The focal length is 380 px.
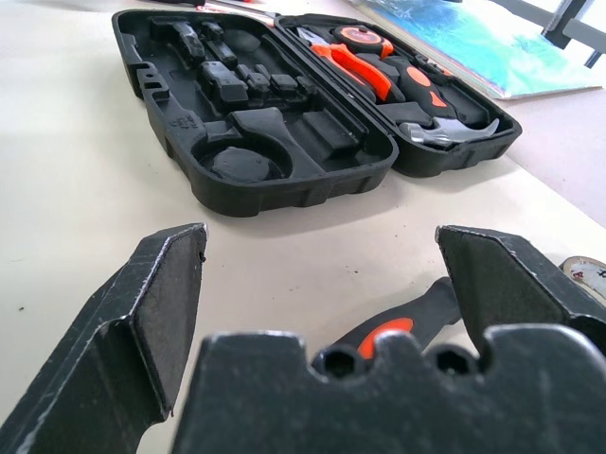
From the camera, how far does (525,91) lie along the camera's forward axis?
46.3 cm

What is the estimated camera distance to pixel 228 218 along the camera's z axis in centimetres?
20.6

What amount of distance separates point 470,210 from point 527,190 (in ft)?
0.251

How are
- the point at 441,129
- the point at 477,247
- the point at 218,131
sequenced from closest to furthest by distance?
the point at 477,247, the point at 218,131, the point at 441,129

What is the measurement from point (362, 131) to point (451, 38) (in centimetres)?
35.0

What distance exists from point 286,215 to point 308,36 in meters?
0.237

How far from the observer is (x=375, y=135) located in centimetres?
26.1

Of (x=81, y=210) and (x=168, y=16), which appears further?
(x=168, y=16)

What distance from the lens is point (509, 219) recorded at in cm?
26.3

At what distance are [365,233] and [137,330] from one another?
6.93 inches

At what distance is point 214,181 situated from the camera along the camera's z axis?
0.186m

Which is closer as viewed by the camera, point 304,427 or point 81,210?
point 304,427

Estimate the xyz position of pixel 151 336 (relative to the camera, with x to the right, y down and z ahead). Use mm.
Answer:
(-25, 19, 63)

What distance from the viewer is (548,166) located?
0.339 meters

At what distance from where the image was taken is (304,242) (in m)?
0.205

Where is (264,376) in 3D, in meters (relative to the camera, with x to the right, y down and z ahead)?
(-0.004, 0.018, 0.044)

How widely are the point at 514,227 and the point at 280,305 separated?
0.598ft

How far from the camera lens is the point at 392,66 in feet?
1.179

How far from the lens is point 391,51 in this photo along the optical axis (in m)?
0.400

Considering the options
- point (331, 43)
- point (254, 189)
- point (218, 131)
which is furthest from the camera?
point (331, 43)

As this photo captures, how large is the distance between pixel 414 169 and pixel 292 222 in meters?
0.112

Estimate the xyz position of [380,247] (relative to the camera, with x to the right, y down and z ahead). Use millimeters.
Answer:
(46, 13, 216)

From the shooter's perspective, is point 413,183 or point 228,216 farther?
point 413,183
